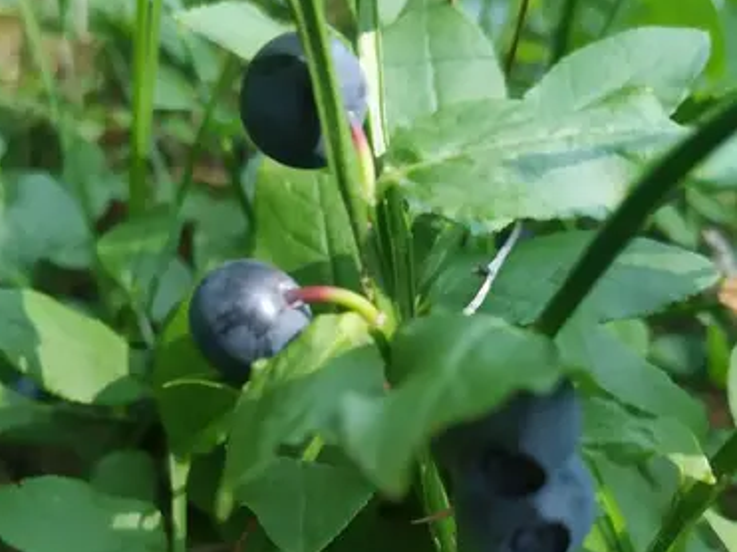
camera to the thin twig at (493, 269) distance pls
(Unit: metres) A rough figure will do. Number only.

0.13

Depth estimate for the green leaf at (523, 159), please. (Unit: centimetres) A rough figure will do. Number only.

11

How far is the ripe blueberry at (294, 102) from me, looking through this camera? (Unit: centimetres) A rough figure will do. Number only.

12

